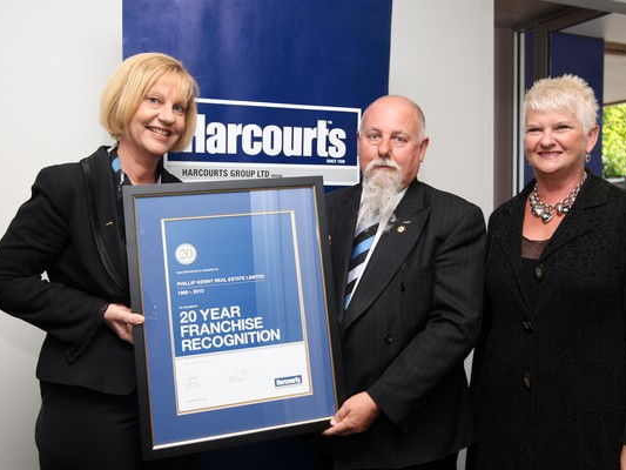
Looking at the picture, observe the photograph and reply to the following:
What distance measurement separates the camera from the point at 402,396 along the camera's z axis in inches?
69.9

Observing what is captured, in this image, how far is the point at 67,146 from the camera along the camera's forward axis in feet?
8.35

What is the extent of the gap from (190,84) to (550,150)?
44.9 inches

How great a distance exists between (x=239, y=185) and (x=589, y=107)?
1.12 m

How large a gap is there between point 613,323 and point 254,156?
1466 millimetres

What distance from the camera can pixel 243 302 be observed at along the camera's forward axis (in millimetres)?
1740

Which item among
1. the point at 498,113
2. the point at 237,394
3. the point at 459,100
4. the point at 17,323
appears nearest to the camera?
the point at 237,394

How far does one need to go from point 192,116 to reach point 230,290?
24.1 inches

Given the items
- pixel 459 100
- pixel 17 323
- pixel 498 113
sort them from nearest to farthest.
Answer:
1. pixel 17 323
2. pixel 459 100
3. pixel 498 113

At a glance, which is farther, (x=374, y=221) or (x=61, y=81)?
(x=61, y=81)

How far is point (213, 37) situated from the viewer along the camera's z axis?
2.44 m

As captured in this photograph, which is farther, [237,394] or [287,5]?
[287,5]

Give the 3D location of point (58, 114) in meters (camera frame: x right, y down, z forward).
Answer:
(-1.03, -0.49, 2.52)

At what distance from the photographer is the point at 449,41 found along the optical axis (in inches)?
129

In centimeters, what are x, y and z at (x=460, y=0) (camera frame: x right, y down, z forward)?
(80, -126, 331)

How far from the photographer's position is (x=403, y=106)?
6.74ft

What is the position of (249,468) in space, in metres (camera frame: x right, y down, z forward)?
(-0.26, 0.94, 2.51)

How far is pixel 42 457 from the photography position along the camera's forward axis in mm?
1758

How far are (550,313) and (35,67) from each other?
212 cm

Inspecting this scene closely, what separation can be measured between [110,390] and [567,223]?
4.66 feet

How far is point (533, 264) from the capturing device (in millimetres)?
1916

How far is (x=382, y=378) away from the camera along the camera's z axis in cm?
180

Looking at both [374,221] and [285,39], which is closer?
[374,221]
